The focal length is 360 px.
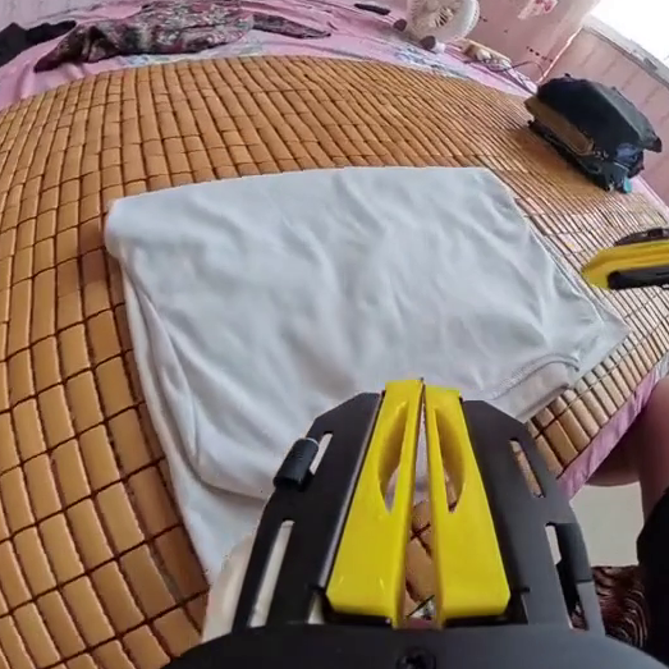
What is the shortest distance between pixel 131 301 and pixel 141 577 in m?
0.182

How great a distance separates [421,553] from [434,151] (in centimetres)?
51.7

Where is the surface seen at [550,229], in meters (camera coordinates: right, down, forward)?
(0.299, -0.161, 0.445)

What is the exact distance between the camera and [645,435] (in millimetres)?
331

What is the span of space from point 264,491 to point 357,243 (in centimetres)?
23.0

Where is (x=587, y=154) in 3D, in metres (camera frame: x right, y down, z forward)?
(0.512, -0.415, 0.599)

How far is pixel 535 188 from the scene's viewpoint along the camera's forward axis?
0.515m

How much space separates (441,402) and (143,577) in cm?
19.4

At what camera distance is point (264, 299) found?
28.1 centimetres

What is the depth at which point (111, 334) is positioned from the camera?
9.57 inches

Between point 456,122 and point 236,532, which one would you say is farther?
point 456,122

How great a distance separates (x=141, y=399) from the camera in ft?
0.731

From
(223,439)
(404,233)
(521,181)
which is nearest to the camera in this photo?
(223,439)

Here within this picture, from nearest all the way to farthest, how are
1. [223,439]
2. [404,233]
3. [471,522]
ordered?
[471,522]
[223,439]
[404,233]

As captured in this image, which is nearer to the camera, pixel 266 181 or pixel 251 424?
pixel 251 424

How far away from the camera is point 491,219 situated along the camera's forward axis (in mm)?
416

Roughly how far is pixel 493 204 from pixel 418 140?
0.532ft

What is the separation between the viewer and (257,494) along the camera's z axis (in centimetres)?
20.2

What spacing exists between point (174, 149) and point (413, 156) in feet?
1.002

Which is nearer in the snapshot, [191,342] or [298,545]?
[298,545]

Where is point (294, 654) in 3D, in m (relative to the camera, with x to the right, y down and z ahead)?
(-0.010, 0.049, 0.043)

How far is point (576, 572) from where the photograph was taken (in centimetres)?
4.9

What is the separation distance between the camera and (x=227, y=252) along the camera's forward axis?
11.81 inches
